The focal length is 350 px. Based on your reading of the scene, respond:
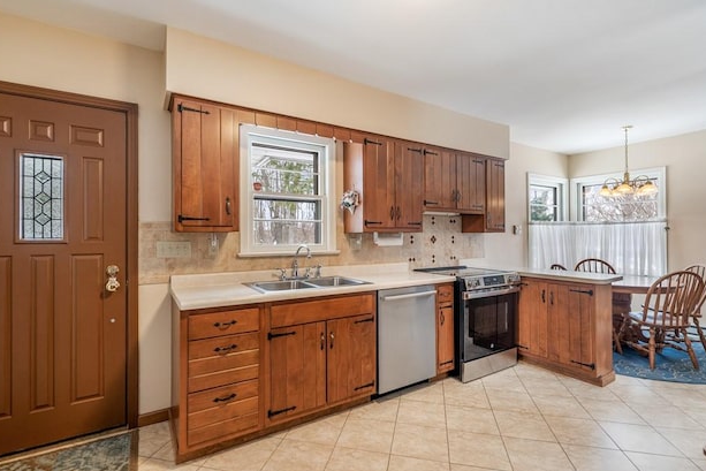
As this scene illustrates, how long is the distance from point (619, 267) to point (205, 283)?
5524 mm

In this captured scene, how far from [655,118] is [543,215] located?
76.8 inches

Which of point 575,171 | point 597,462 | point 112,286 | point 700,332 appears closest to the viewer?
point 597,462

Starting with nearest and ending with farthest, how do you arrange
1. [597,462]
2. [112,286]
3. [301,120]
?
[597,462]
[112,286]
[301,120]

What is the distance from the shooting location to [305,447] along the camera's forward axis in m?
2.19

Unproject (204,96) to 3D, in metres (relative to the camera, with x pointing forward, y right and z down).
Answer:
(2.45, -1.03, -0.96)

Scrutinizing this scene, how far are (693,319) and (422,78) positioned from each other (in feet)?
12.0

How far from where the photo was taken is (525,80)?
3.18 m

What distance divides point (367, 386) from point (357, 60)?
8.32ft

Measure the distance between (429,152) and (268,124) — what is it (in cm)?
169

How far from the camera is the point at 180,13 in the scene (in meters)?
2.21

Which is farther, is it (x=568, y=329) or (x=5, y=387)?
(x=568, y=329)

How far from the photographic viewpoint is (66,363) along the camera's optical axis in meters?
2.29

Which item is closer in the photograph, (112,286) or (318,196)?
(112,286)

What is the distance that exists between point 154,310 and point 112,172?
1.00 m

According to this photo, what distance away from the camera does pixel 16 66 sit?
218 cm

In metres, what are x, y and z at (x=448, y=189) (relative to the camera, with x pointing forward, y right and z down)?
(3.79, 1.02, -0.49)

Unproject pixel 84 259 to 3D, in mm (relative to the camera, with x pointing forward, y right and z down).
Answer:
(2338, -1773, 160)

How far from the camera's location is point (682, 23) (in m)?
2.31

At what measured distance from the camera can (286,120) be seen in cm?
283

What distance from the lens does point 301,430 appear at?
2384 mm

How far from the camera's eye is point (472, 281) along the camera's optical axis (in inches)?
127
